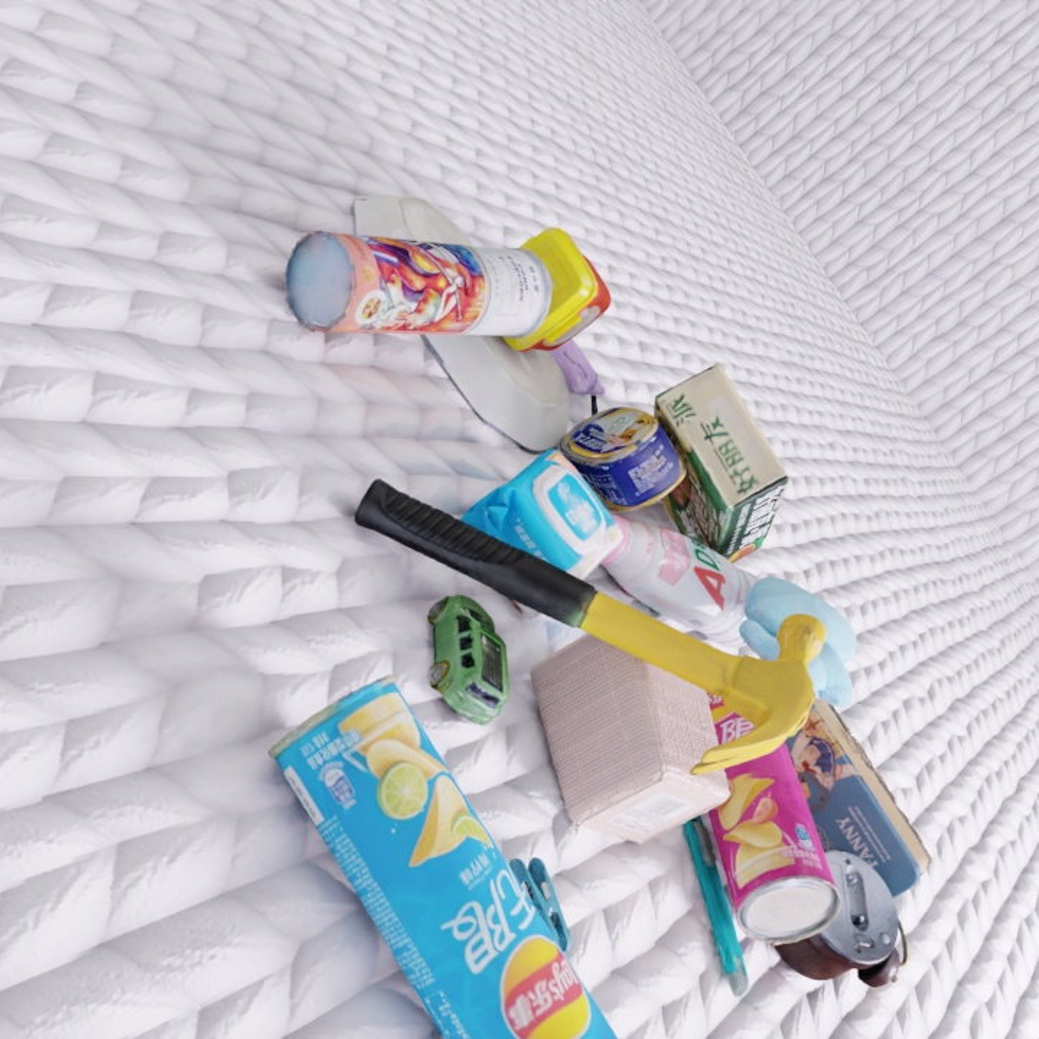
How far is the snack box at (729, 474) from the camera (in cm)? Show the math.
Edges: (667, 389), (759, 548)
Physical span across the view ≈ 15.9 cm
Span in the image = √((759 − 667)² + (548 − 389)²) = 184 px
Focal length ≈ 1320 px
Depth = focal length × physical span ÷ span in the image = 1320 × 15.9 ÷ 184 = 114.1 cm
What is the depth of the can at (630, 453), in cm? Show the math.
Edges: (592, 415), (661, 499)
Physical span across the view ≈ 8.8 cm
Span in the image = √((661 − 592)² + (499 − 415)²) = 109 px
Depth = focal length × physical span ÷ span in the image = 1320 × 8.8 ÷ 109 = 106.6 cm
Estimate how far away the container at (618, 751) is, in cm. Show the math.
Edges: (586, 637), (644, 842)
Physical span across the view ≈ 13.6 cm
Span in the image = √((644 − 586)² + (842 − 637)²) = 213 px
Depth = focal length × physical span ÷ span in the image = 1320 × 13.6 ÷ 213 = 84.3 cm
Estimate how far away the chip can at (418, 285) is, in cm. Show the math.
Edges: (285, 279), (552, 286)
Physical span across the view ≈ 19.6 cm
Span in the image = √((552 − 285)² + (286 − 279)²) = 267 px
Depth = focal length × physical span ÷ span in the image = 1320 × 19.6 ÷ 267 = 96.9 cm
